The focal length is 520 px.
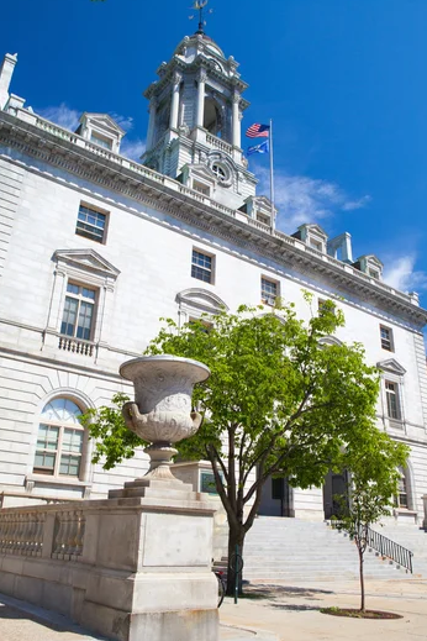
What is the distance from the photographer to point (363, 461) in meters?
13.2

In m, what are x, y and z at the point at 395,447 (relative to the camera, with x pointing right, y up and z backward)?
(5.35, -3.73, -15.23)

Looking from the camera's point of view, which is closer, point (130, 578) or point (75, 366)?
point (130, 578)

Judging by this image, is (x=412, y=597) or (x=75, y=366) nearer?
(x=412, y=597)

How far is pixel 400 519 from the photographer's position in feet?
100

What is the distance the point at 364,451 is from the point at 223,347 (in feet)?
15.6

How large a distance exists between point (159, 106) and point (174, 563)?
145ft

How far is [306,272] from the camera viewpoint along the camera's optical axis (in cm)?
3179

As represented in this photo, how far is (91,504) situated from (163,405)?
166 centimetres

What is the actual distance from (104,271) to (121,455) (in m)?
10.2

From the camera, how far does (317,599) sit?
517 inches

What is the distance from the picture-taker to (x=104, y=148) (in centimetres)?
2445

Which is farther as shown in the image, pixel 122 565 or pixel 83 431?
pixel 83 431

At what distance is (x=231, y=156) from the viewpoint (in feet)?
129

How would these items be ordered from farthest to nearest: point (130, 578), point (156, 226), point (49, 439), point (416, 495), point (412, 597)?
point (416, 495), point (156, 226), point (49, 439), point (412, 597), point (130, 578)

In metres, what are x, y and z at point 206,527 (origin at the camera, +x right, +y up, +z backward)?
(-0.09, -2.74, -6.87)

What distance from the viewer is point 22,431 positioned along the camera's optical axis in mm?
18394

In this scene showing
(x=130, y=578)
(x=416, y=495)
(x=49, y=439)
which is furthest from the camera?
(x=416, y=495)

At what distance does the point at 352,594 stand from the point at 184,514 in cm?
1010

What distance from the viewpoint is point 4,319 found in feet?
62.7

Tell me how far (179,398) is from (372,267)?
34361 millimetres

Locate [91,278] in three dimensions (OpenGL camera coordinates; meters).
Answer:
(-5.18, 1.79, -22.02)

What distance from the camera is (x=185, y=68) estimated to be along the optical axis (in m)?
42.0
